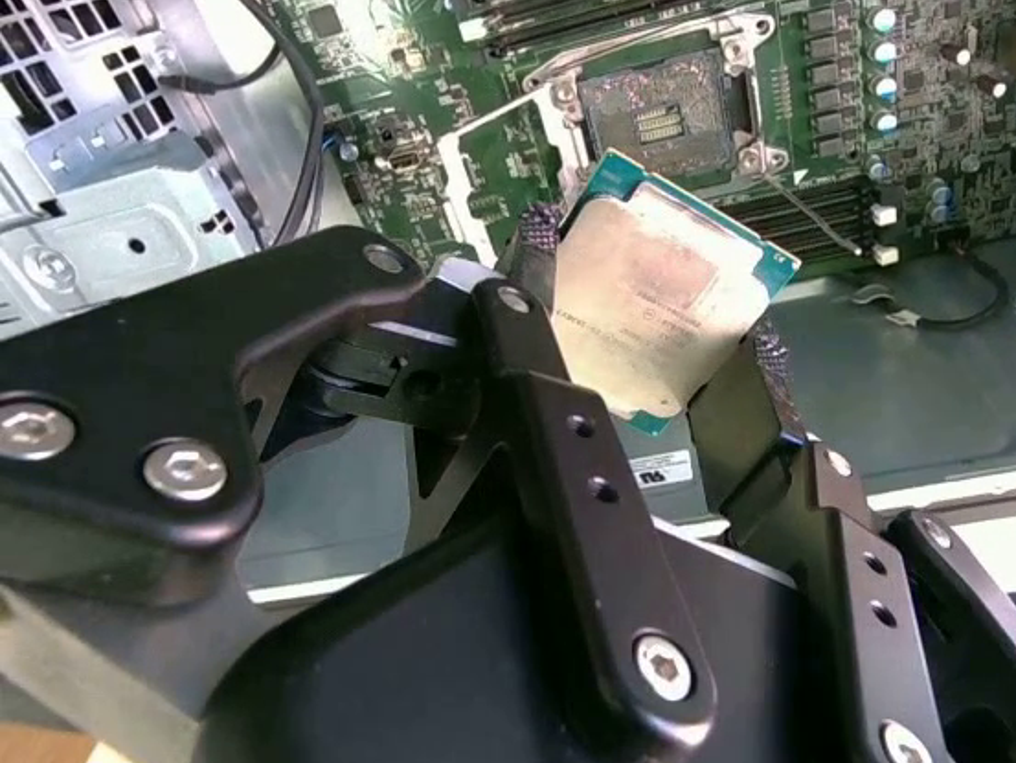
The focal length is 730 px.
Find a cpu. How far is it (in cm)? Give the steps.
Location: (664, 298)
Opposite edges: (558, 245), (731, 350)
Span in pixels = √((731 − 558)² + (350 − 245)²) = 202 px
True span ≈ 4.0 cm
Distance = focal length × true span / span in pixels = 730 × 4.0 / 202 = 14.5 cm
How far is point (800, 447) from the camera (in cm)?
12.5
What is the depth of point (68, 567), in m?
0.057
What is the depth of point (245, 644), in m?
0.062
